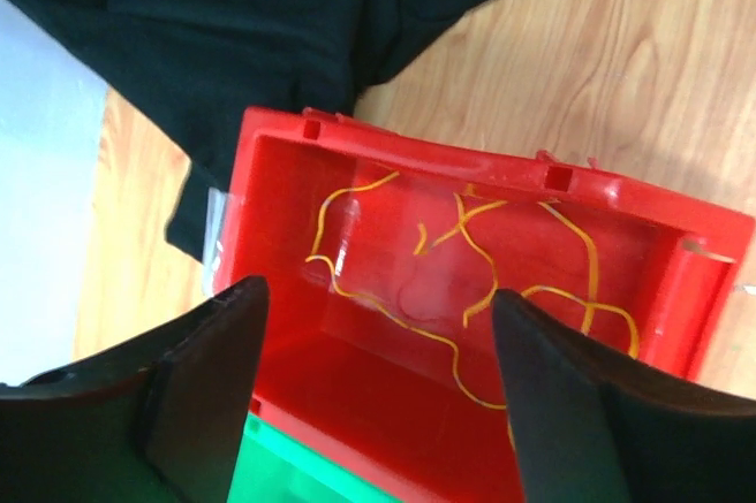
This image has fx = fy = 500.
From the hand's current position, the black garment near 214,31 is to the left.
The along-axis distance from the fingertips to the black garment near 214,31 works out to 10.3cm.
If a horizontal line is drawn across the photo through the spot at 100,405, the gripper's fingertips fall above it.
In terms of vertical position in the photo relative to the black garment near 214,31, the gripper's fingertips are further down.
